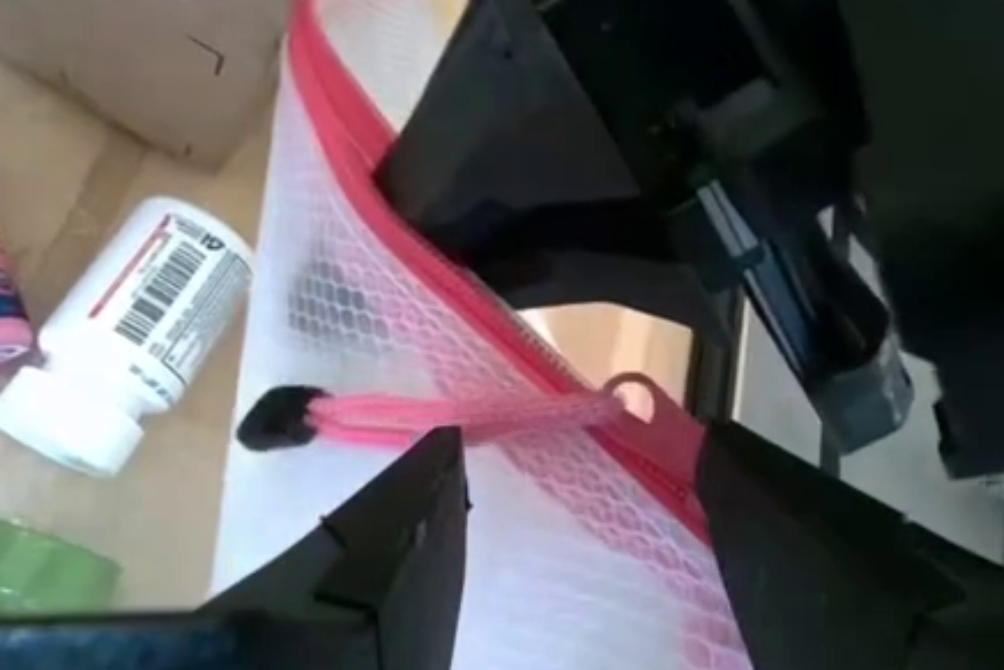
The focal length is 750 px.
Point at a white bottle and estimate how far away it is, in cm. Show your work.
Position in the image: (127, 335)
Endpoints: (49, 456), (209, 214)
Size in pixels = √((209 - 49)² + (456 - 214)²) = 290 px
True size ≈ 9.7 cm
Distance from the camera = focal length · true size / size in pixels = 750 · 9.7 / 290 = 25.1 cm
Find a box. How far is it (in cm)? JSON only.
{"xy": [139, 12], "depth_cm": 24.6}
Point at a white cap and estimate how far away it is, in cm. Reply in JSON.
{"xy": [67, 422], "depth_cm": 24.0}
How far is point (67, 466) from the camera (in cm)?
26.2
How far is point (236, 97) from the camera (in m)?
0.275
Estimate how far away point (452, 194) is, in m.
0.126
